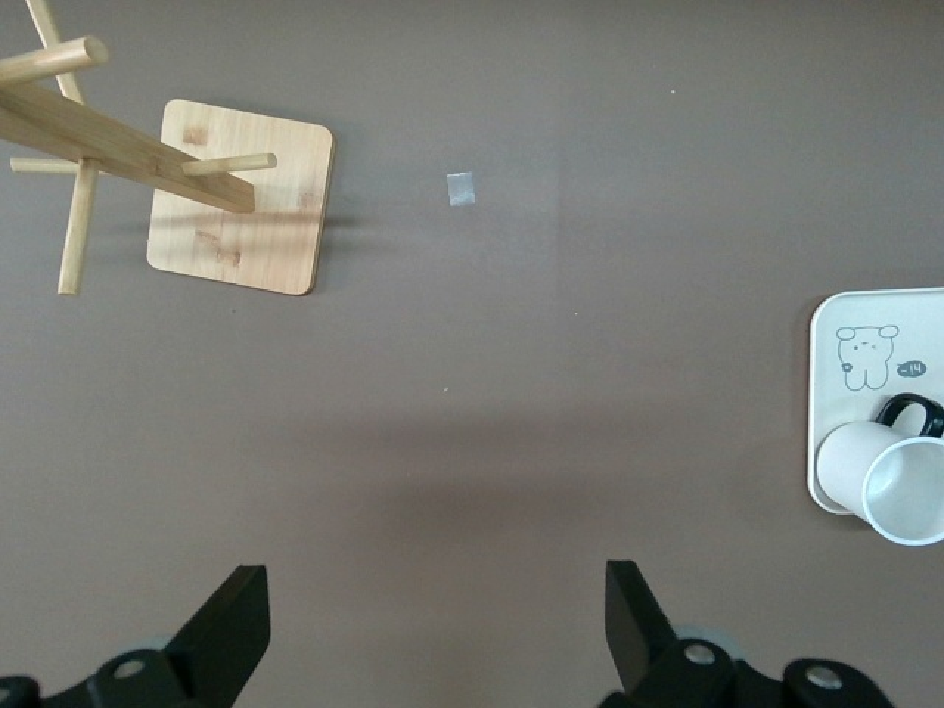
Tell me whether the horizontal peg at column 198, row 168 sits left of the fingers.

Yes.

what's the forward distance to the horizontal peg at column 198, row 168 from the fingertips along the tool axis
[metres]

0.256 m.

